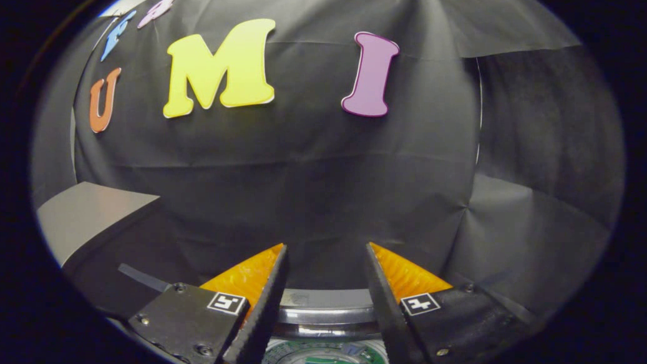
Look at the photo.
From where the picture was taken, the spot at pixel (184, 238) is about 0.62 m away.
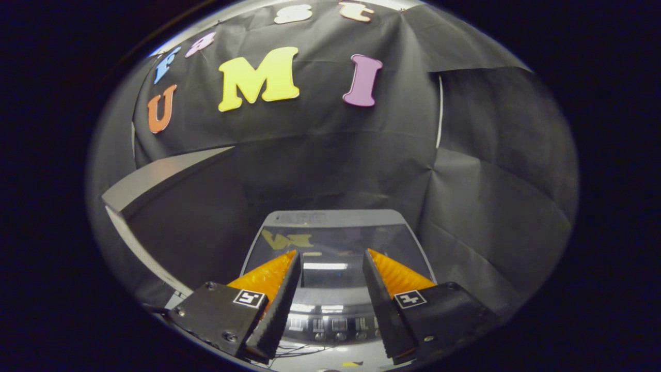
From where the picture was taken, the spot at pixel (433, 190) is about 0.64 m away.
